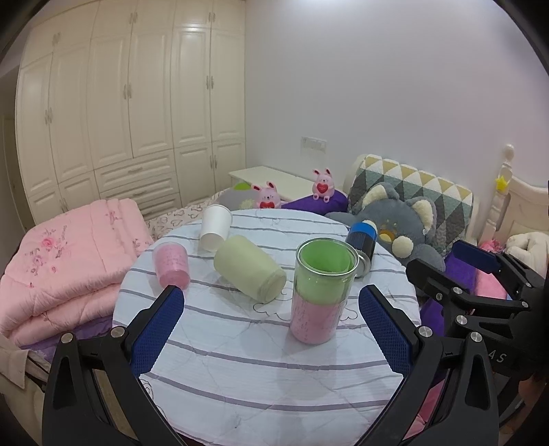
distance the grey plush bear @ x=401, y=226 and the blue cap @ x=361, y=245 The distance is about 22 inches.
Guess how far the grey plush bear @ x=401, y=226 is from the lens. 30 inches or so.
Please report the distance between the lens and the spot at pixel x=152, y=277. Depth: 14 inches.
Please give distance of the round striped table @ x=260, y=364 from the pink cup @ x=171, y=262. I get 8 inches.
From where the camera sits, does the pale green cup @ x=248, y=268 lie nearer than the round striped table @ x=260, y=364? No
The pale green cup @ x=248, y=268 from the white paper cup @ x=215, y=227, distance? roughly 6 inches
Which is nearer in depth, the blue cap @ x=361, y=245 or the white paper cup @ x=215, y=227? the blue cap
